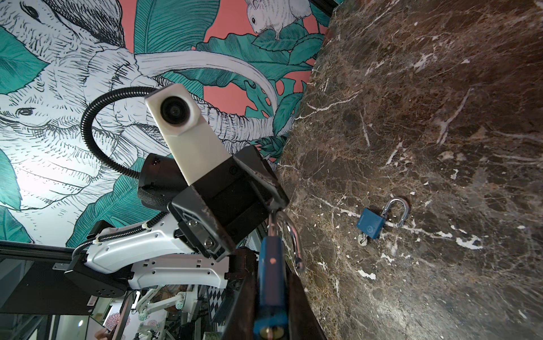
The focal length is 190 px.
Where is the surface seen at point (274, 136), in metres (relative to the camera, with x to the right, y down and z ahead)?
(0.021, -0.143, 0.735)

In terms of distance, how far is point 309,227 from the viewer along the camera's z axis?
1.497 ft

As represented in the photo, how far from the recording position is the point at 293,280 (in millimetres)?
82

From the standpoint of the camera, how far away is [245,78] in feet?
2.118

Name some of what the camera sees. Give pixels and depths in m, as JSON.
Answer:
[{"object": "blue padlock", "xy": [271, 258], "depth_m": 0.089}]

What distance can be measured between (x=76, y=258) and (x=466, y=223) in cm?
56.3

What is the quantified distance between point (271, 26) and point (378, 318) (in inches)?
29.89

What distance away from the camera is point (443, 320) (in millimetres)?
209

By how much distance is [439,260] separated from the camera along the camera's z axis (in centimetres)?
22.5

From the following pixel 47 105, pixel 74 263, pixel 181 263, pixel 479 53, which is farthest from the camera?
pixel 47 105

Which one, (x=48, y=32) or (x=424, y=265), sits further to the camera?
(x=48, y=32)

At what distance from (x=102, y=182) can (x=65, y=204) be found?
0.400 ft

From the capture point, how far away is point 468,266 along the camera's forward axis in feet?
0.664

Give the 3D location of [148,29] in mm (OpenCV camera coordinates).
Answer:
(-337, -383, 533)

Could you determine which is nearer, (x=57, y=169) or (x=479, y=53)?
(x=479, y=53)

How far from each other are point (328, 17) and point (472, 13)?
51.4 cm

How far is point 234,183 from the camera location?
7.33 inches

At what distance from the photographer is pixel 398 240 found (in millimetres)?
272
